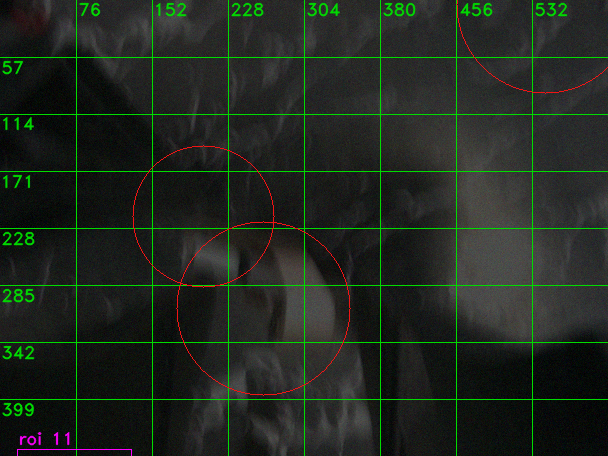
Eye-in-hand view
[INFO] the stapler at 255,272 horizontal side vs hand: left
